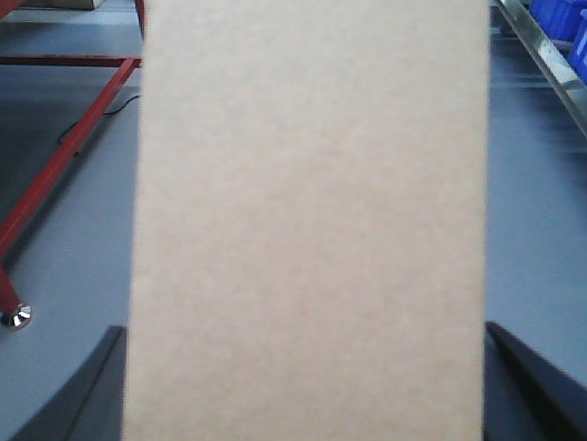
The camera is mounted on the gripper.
Estimate the distance from the camera to the surface at column 211, row 161. Answer in a sentence.
=> I'd estimate 8.0 cm.
For this image, determine the depth of the surface at column 380, row 126. Answer in a sentence.
=> I'd say 7.9 cm.
What's the depth of the surface at column 189, row 169 in this frame? Answer in a sentence.
=> It's 8.0 cm away.
i need the depth for the surface at column 527, row 284
Tell me briefly.
=> 154.2 cm or so.
Estimate the distance that separates the surface at column 418, row 97 and the surface at column 189, row 169. Answer in a sentence.
=> It's about 3.5 cm.
Please estimate how far the surface at column 424, row 178 lies from the surface at column 211, row 161. Answer in a sentence.
=> It comes to 3.1 cm.
what depth is the surface at column 394, row 437 at
Tell me briefly.
=> About 7.8 cm.
How far into the scene is the surface at column 418, row 97, counting from the camera? Answer in a sentence.
=> The depth is 8.0 cm.
